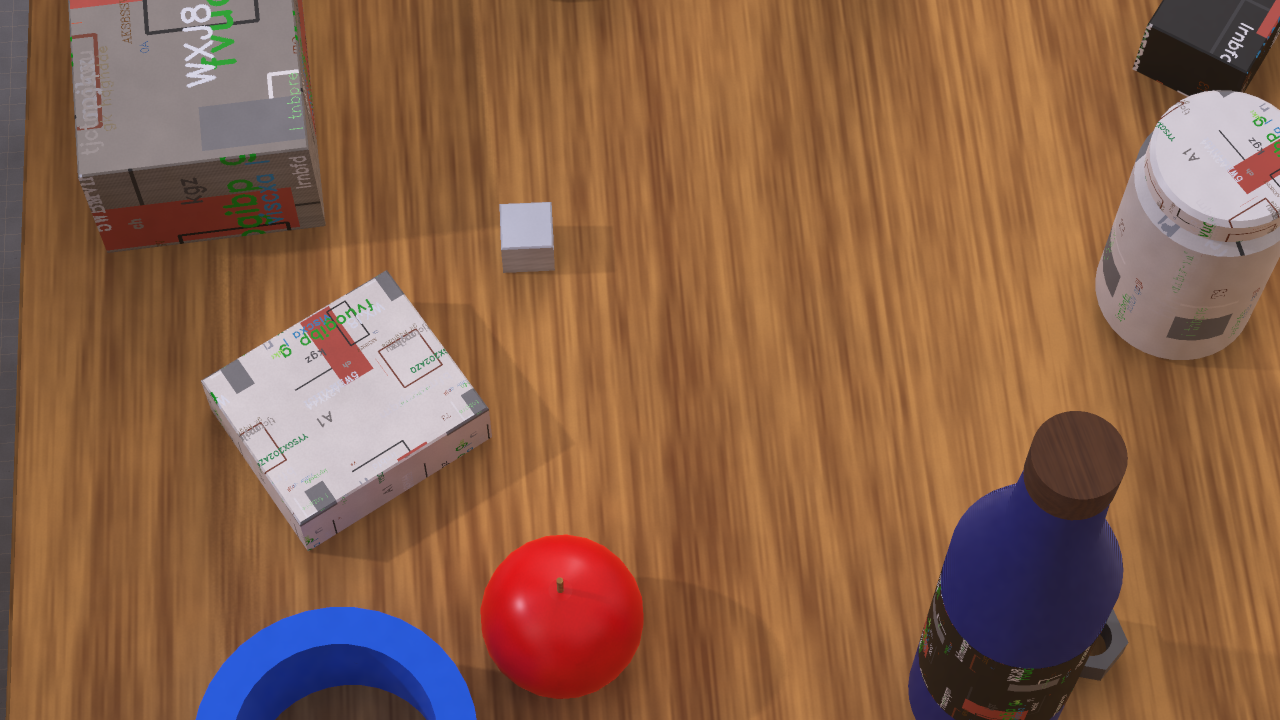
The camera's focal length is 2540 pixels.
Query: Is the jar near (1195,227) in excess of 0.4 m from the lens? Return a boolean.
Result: True
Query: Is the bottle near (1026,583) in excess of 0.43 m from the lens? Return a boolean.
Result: True
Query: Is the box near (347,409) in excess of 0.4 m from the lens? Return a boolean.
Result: True
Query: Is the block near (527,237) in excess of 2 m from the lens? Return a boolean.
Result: False
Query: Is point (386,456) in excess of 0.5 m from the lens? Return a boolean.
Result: True
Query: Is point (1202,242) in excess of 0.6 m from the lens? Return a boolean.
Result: True
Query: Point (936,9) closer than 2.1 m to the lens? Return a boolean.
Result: True
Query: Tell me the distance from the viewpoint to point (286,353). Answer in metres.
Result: 1.025 m
